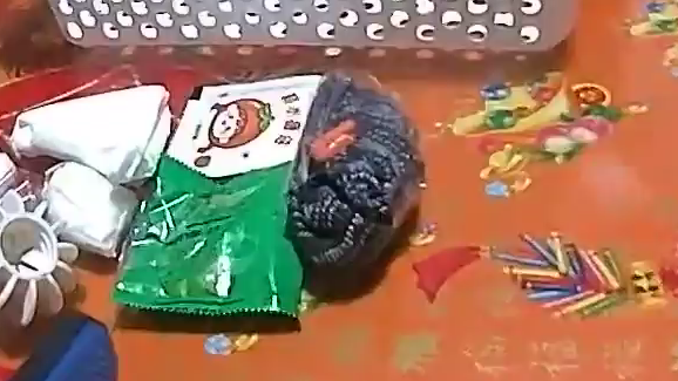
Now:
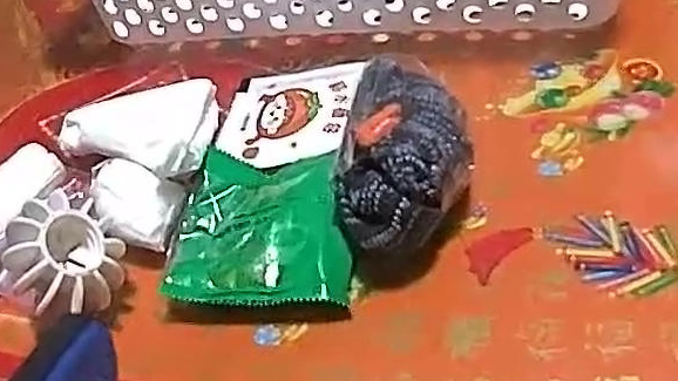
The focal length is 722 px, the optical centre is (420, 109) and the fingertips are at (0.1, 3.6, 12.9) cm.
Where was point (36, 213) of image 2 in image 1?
out of view
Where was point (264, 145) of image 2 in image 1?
[216, 155]
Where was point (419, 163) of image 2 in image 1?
[373, 181]
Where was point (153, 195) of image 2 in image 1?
[106, 200]
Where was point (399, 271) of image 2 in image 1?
[348, 285]
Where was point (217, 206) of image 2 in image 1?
[169, 214]
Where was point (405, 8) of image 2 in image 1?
[359, 24]
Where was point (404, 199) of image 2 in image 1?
[357, 216]
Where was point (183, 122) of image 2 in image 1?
[137, 128]
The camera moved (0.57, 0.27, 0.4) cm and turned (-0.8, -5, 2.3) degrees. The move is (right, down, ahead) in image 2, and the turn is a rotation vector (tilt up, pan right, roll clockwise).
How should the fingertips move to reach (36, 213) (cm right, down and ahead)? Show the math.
Match in image 1: out of view, so can't triangulate
Estimated depth ≈ 21.3 cm
Right of the camera ≈ -12.7 cm
Down from the camera ≈ 3.5 cm
Offset = (right, down, depth) - fingertips = (-12.7, 3.5, 21.3) - (0.1, 3.6, 12.9) = (-12.8, -0.1, 8.4) cm
Would closing now pinch that exact spot? no
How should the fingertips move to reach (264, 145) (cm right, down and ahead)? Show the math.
Match in image 1: (216, 155)
Lens distortion: too large to triangulate
Estimated depth ≈ 28.3 cm
Right of the camera = (x - centre x) * depth / focal length = (264 - 420) * 28.3 / 722 = -6.1 cm
Down from the camera = (y - centre y) * depth / focal length = (145 - 109) * 28.3 / 722 = 1.4 cm
Offset = (right, down, depth) - fingertips = (-6.1, 1.4, 28.3) - (0.1, 3.6, 12.9) = (-6.2, -2.2, 15.4) cm
Would closing now pinch that exact spot? no
